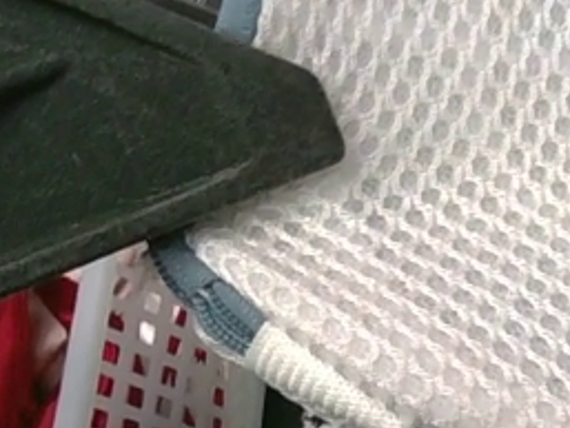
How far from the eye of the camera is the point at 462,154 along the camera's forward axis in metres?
0.131

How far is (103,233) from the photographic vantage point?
128 mm

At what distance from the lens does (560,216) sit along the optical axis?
127mm

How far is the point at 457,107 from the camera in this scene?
13.1cm

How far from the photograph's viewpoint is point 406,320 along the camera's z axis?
0.124 meters

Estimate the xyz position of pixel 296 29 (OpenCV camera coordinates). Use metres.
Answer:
(0.002, -0.024, 0.133)

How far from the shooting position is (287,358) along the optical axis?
0.416 ft

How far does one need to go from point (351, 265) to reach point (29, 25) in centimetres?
4.8

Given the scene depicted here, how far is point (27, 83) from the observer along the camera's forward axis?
0.129m

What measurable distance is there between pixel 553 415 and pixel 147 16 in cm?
7.1

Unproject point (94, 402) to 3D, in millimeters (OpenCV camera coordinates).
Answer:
(-52, 53, 280)

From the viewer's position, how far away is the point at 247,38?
134 mm

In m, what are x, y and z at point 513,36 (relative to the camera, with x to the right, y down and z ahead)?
(0.031, -0.024, 0.131)

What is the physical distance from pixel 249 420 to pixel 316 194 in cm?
24.4

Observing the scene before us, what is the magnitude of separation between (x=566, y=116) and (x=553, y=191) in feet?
0.034

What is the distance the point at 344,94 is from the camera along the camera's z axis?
132mm
